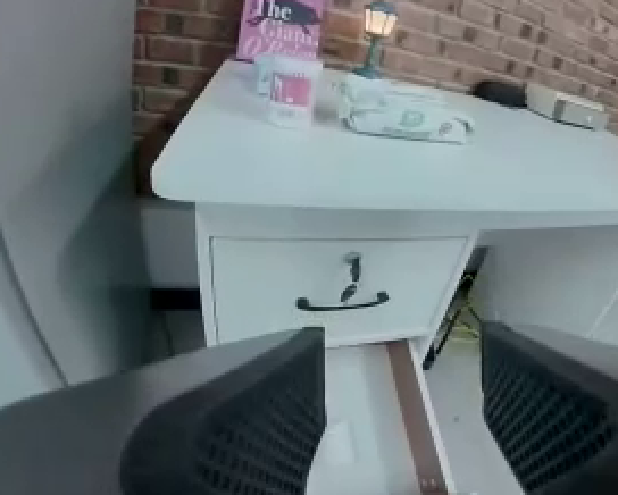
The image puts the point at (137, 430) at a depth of 5.8 cm.
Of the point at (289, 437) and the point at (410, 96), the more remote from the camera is the point at (410, 96).
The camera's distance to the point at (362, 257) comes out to 38.6 cm.
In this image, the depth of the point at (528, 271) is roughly 89.1 cm.
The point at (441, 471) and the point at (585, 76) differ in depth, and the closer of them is the point at (441, 471).
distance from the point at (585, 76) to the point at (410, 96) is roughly 99.2 cm
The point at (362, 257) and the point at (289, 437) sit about 30.1 cm from each other.
